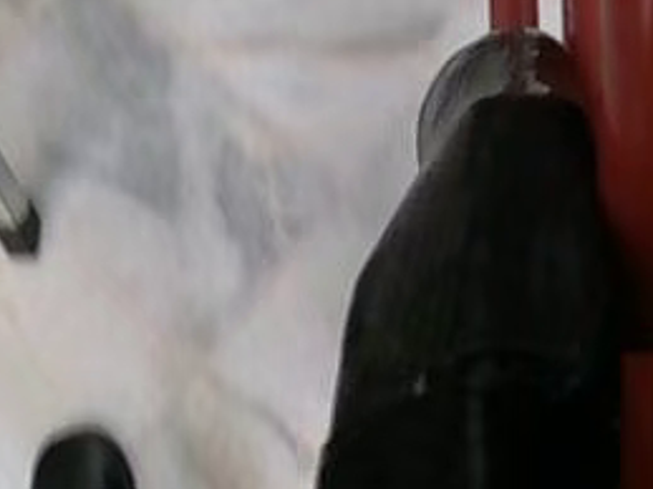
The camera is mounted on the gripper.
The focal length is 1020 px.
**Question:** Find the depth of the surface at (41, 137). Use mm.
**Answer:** I'd estimate 786 mm.

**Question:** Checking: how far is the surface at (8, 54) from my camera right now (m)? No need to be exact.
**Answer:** Its depth is about 0.80 m.

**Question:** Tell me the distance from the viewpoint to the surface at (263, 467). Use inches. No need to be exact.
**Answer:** Somewhere near 29 in.

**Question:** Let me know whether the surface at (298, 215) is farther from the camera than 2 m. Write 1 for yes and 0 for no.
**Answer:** 0

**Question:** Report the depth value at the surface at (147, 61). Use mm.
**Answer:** Roughly 773 mm.

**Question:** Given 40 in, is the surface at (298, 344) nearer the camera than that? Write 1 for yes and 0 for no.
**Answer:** 1

